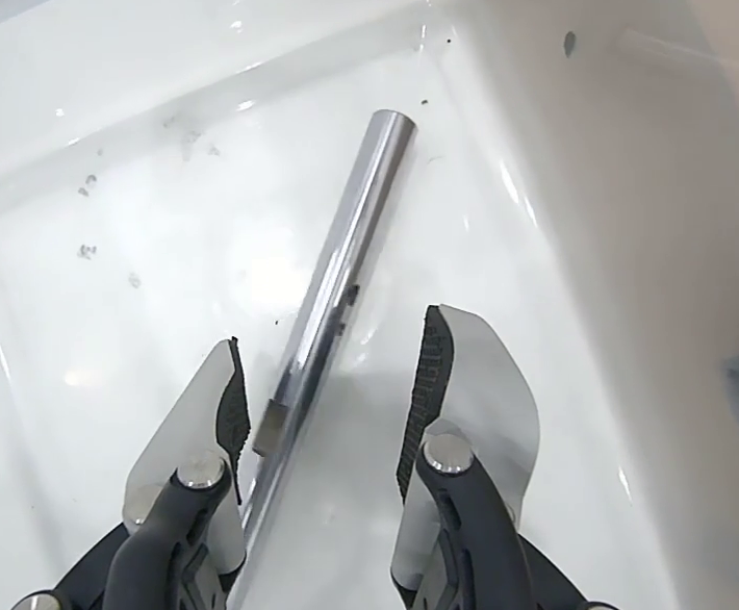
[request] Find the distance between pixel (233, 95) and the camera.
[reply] 15.5 cm
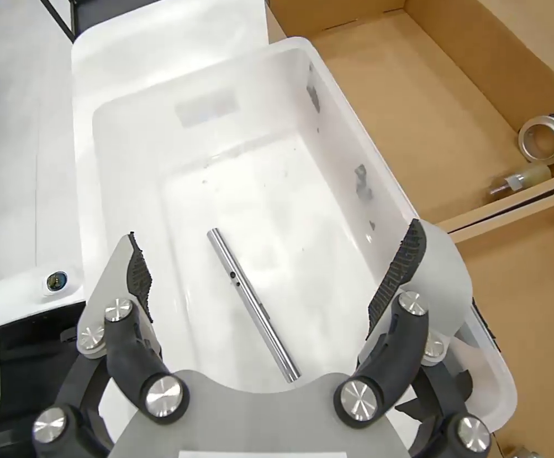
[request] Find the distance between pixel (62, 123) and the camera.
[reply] 122.4 cm
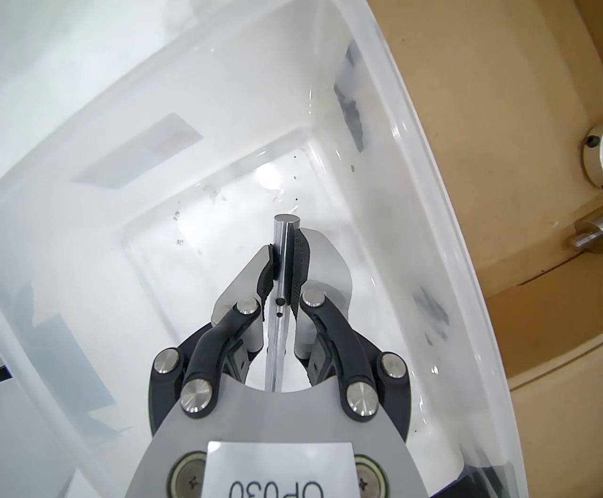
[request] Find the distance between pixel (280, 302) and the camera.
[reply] 12.7 cm
